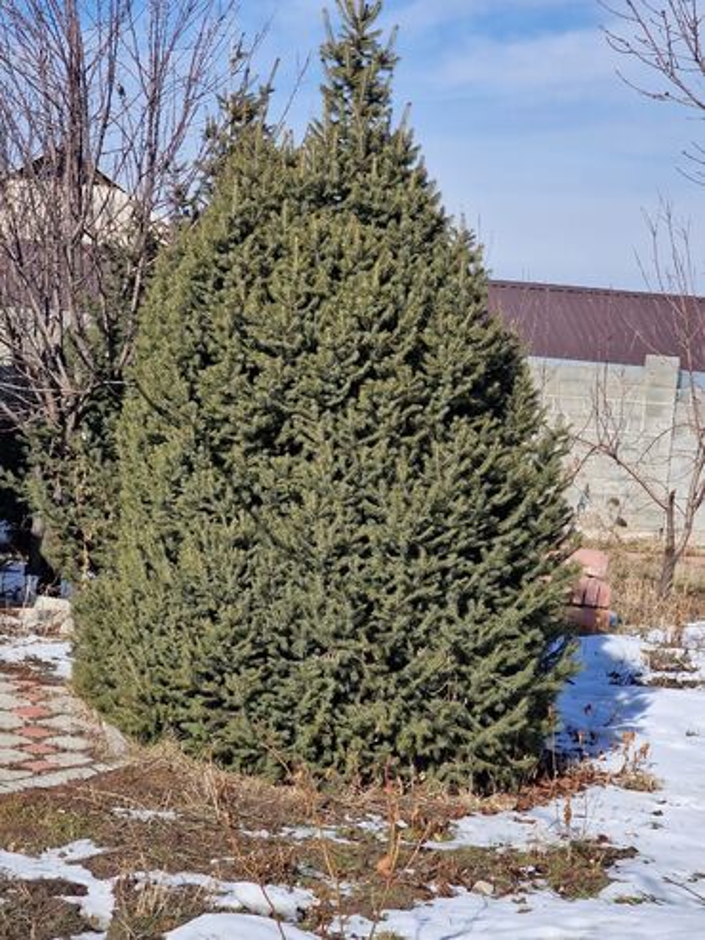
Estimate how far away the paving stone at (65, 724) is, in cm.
573.8
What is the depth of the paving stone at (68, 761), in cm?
513.1
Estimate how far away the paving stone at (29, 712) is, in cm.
591.4
